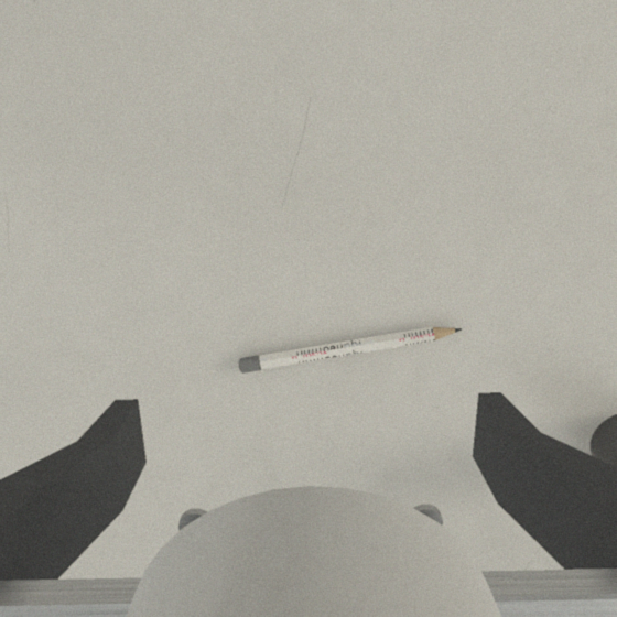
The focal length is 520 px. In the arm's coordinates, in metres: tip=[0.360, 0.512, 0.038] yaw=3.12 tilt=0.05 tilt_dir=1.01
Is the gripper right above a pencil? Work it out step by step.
Pencil: at (343, 348)
Spot straight below the gripper: (312, 296)
Offset right in the image ≈ 0.015 m
Offset up in the image ≈ -0.024 m
Image right, in the arm's axes = (cos(yaw), sin(yaw)) = (cos(3.12), sin(3.12)) = (-1.000, 0.022)
Image up, in the arm's axes = (-sin(yaw), cos(yaw)) = (-0.022, -1.000)
Move = offset right × image right + offset up × image up = 0.015 × (-1.000, 0.022) + (-0.024) × (-0.022, -1.000) = (-0.014, 0.024) m
Target = tip + move = (0.360, 0.512) + (-0.014, 0.024) = (0.346, 0.536) m
Length of the move = √((-0.014)² + 0.024²) = 0.028 m
Lined up (within 0.02 m)? 0.028 ≥ 0.02, so no
